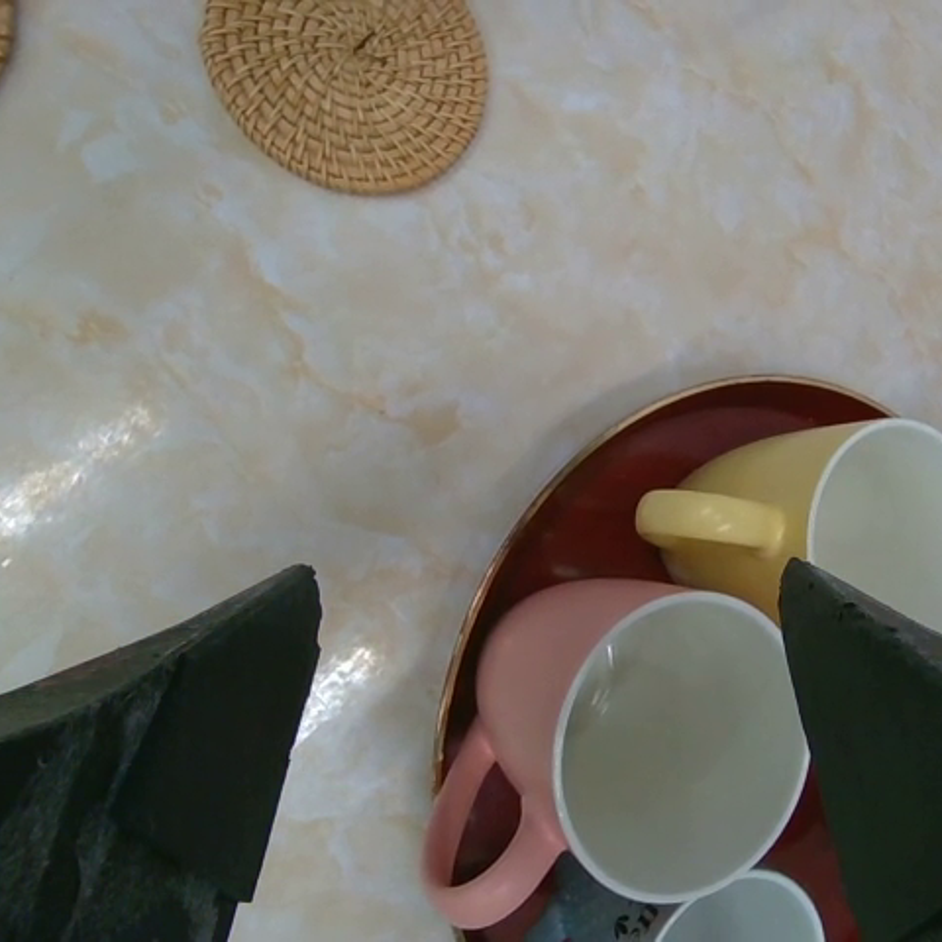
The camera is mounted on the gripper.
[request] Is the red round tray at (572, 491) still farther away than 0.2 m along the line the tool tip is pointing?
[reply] No.
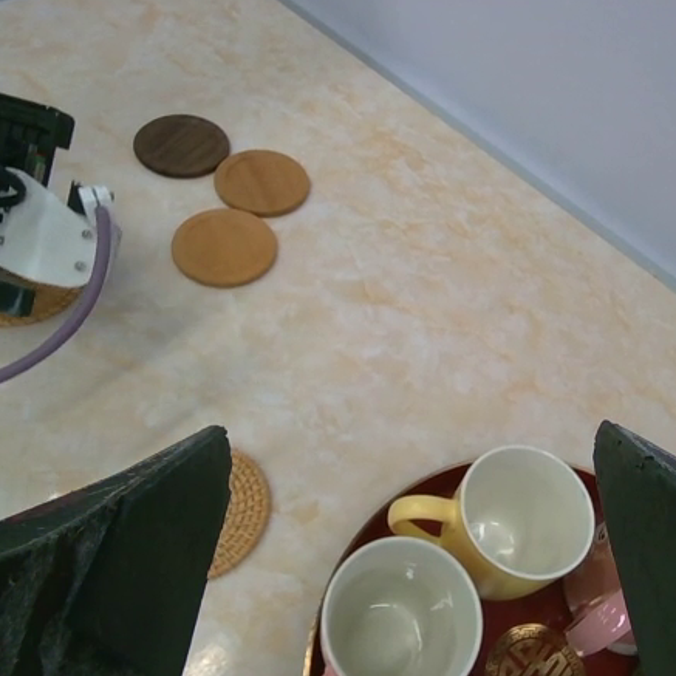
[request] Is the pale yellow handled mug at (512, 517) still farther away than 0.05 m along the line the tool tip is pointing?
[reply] Yes.
